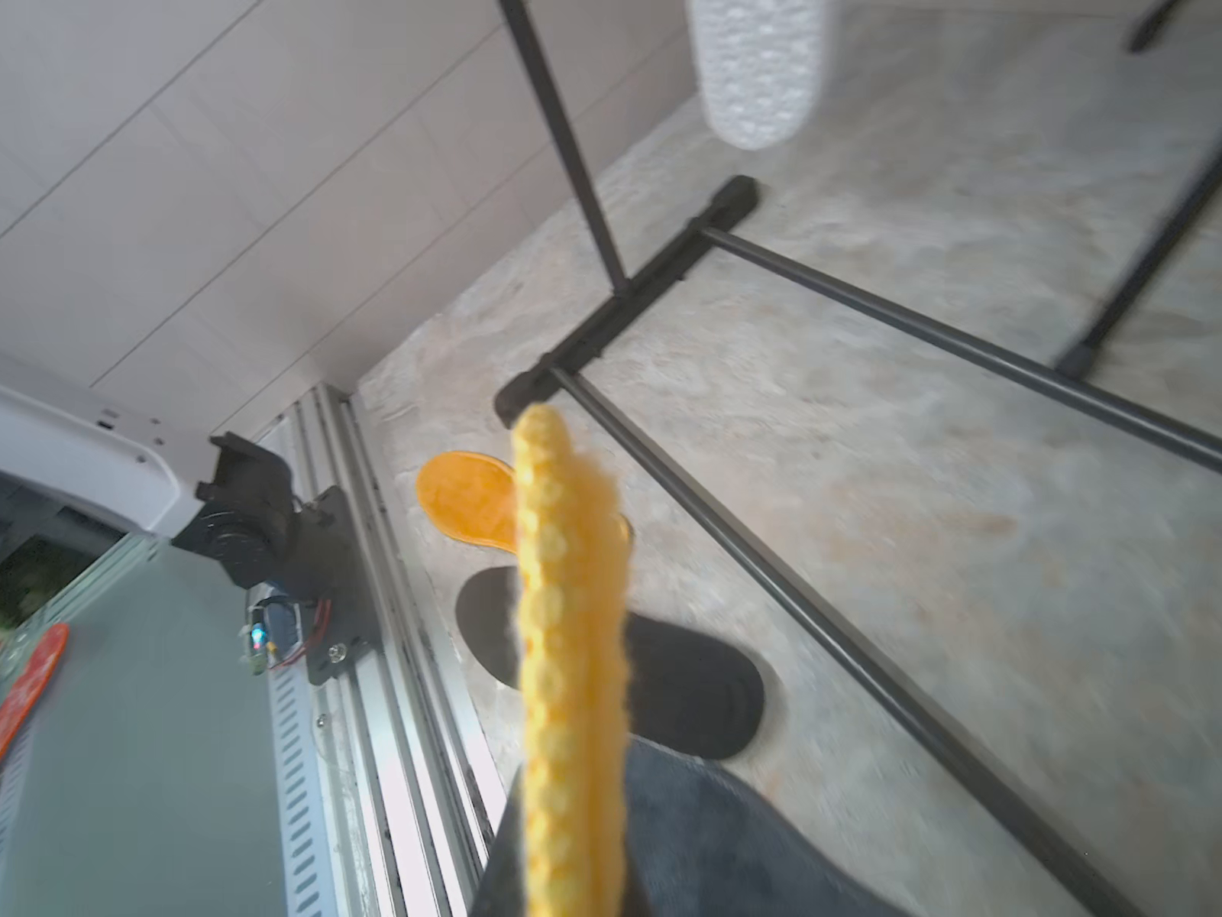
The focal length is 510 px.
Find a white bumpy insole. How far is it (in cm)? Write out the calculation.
Location: (758, 40)
Endpoints: (698, 74), (825, 74)
Apparent size = 825 − 698 = 127 px
Actual size ≈ 5.0 cm
Depth = focal length × actual size ÷ apparent size = 510 × 5.0 ÷ 127 = 20.1 cm
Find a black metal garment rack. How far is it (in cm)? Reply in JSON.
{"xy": [707, 234], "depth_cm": 48.6}
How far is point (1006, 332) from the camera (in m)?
0.337
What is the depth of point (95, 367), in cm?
61.4
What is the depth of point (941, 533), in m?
0.296
